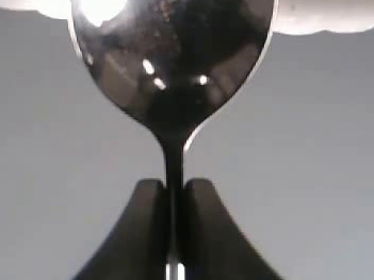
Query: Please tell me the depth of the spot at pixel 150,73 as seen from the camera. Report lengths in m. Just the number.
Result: 0.11
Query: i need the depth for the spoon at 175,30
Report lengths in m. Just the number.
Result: 0.11
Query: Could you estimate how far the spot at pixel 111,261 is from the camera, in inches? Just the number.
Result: 3
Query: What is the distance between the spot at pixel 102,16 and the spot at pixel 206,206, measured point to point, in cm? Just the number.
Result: 4
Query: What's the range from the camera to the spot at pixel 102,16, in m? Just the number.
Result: 0.11
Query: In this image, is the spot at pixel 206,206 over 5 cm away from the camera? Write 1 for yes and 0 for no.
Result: 1
